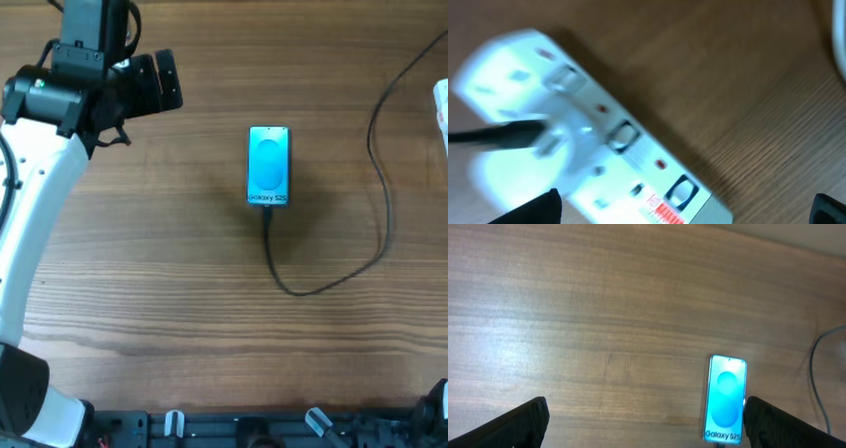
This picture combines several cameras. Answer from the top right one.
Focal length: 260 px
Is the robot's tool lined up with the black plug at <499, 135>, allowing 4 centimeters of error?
No
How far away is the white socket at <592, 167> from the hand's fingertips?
9.2 centimeters
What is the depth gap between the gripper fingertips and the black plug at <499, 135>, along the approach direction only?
2.9 centimeters
